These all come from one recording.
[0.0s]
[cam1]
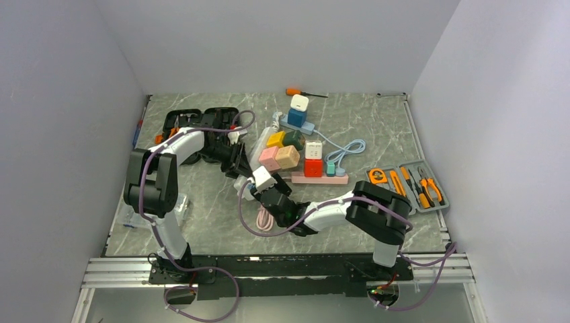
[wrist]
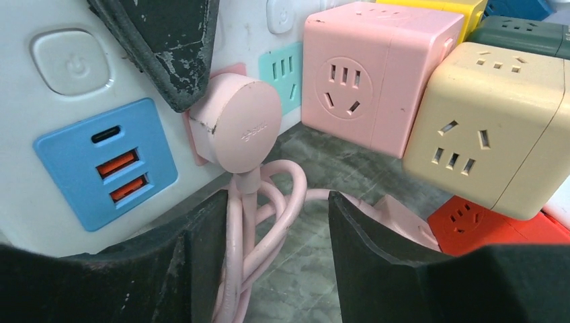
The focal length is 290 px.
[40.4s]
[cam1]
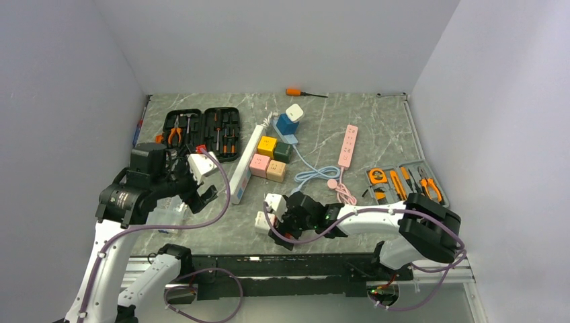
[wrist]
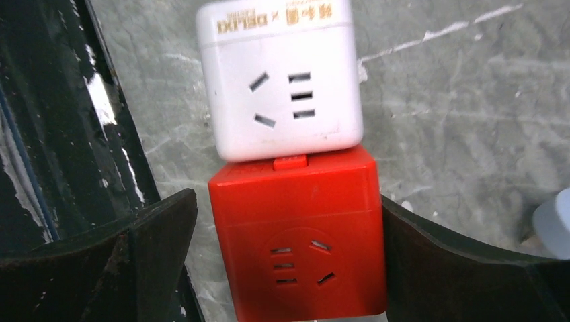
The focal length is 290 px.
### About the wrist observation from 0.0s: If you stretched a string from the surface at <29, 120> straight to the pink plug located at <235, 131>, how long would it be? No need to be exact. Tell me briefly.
Looks like 55 millimetres.

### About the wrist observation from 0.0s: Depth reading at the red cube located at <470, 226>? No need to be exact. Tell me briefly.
Roughly 204 millimetres from the viewpoint.

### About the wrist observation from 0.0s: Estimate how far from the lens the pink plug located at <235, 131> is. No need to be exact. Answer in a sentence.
I'd estimate 103 millimetres.

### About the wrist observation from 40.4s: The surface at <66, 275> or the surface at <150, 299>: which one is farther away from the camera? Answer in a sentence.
The surface at <150, 299> is deeper.

